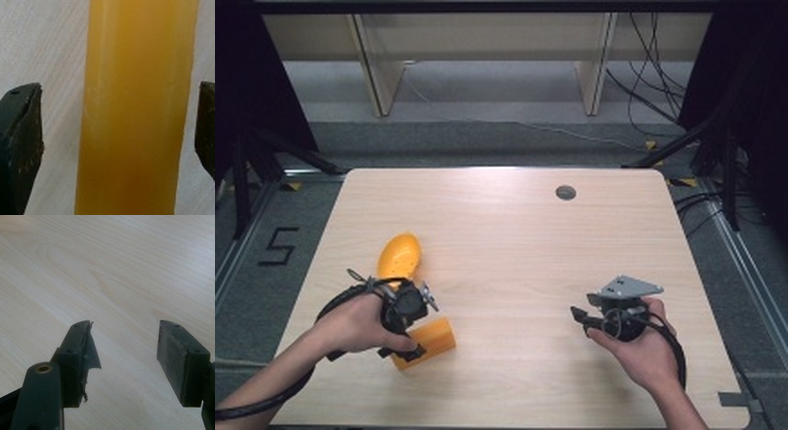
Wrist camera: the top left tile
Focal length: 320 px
What is the distance between the spot at pixel (137, 47) and the block located at (141, 83), measured point to point? Report lengths in centimetres. No need to be exact.
Answer:
1 cm
So how far away from us is the spot at pixel (137, 47) in this picture?
(1) 4 cm
(2) 8 cm
(3) 2 cm
(4) 1 cm
Answer:
(2) 8 cm
i need the depth for the block located at (141, 83)
(1) 4 cm
(2) 1 cm
(3) 2 cm
(4) 8 cm
Answer:
(4) 8 cm
what is distance between the spot at pixel (116, 169) and the spot at pixel (99, 31)
(1) 2 cm
(2) 1 cm
(3) 4 cm
Answer:
(3) 4 cm
Say the depth of the spot at pixel (18, 60).
(1) 15 cm
(2) 29 cm
Answer:
(1) 15 cm
Determine whether the spot at pixel (38, 53) or the spot at pixel (116, 169) is closer to the camera.
(1) the spot at pixel (38, 53)
(2) the spot at pixel (116, 169)
Answer:
(2) the spot at pixel (116, 169)
